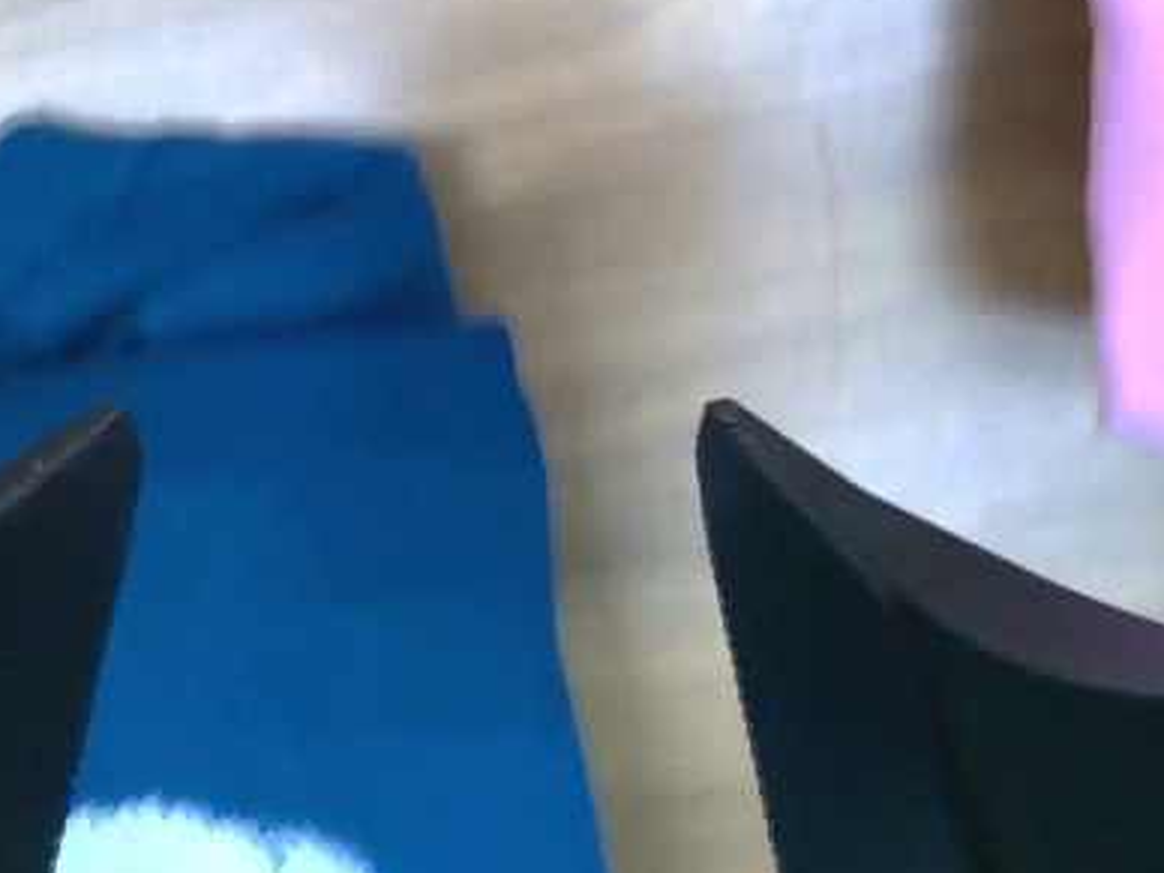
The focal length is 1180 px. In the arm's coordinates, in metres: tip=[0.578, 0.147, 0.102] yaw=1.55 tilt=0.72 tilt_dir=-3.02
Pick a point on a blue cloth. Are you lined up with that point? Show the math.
Blue cloth: at (334, 643)
Where the gripper would land if lowered straight down: (455, 346)
Error right in the image ≈ -0.020 m
Error up in the image ≈ -0.050 m
Image right, in the arm's axes = (cos(yaw), sin(yaw)) = (cos(1.55), sin(1.55)) = (0.021, 1.000)
Image up, in the arm's axes = (-sin(yaw), cos(yaw)) = (-1.000, 0.021)
Move = error right × image right + error up × image up = -0.020 × (0.021, 1.000) + (-0.050) × (-1.000, 0.021) = (0.050, -0.021) m
Goal = tip + move = (0.578, 0.147) + (0.050, -0.021) = (0.628, 0.126) m
Length of the move = √(0.050² + (-0.021)²) = 0.054 m
Lined up (within 0.02 m)? 0.054 ≥ 0.02, so no
